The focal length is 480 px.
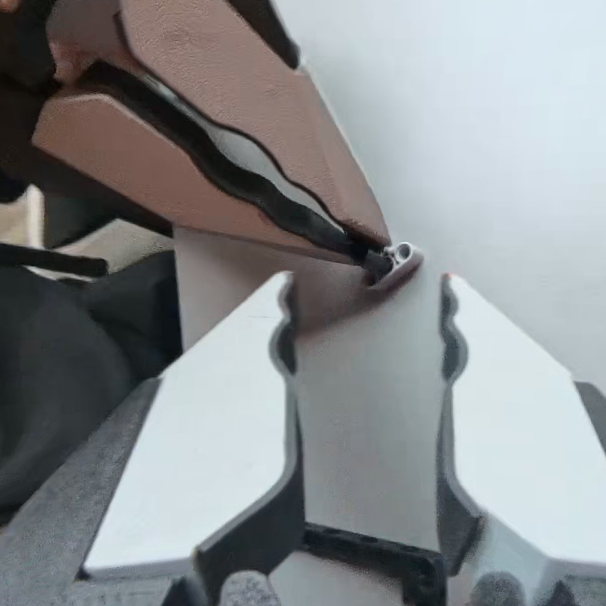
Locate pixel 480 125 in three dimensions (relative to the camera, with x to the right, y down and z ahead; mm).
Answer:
(62, -61, 163)

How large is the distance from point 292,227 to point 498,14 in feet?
0.341

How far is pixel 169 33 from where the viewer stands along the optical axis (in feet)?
0.403

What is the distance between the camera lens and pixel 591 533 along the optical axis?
0.060 meters

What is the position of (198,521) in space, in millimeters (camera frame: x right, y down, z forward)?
(-14, 31, 68)

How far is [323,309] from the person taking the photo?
197 mm

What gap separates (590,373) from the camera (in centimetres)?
12.8

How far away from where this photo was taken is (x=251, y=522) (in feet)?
0.222

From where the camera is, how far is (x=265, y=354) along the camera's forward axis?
10.2 centimetres

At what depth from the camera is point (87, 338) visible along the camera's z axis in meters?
0.286

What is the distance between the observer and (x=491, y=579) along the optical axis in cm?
5.5

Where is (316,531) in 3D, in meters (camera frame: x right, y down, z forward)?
(0.006, 0.085, 0.176)

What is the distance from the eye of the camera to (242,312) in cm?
11.7
